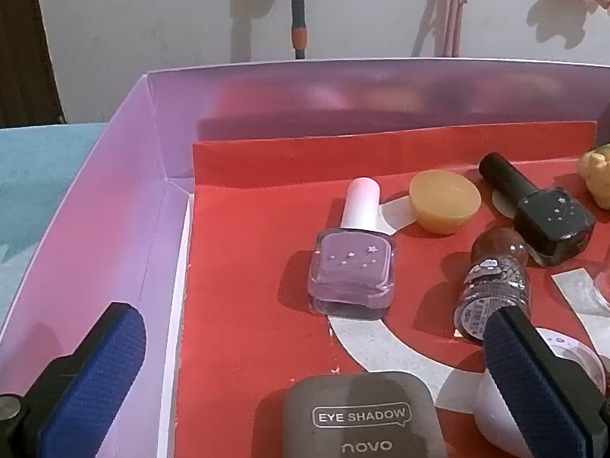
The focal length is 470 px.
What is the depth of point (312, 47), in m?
1.134
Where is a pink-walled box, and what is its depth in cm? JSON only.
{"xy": [115, 241], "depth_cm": 17.7}
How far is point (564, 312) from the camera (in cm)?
18.4
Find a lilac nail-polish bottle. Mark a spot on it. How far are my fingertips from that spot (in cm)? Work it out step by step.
Where the fingertips would meet: at (310, 305), depth ≈ 13.1 cm
Lilac nail-polish bottle: at (351, 279), depth ≈ 18.4 cm
Ahead = object depth - fingertip depth = 18.4 - 13.1 = 5.3 cm
Right of the fingertips ≈ 1.6 cm
Down from the fingertips ≈ 0.4 cm
Total distance = sqrt(ahead^2 + right^2 + down^2) = sqrt(5.3^2 + 1.6^2 + 0.4^2) = 5.6 cm
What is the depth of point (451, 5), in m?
1.022
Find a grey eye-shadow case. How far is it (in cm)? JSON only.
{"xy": [363, 446], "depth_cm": 11.9}
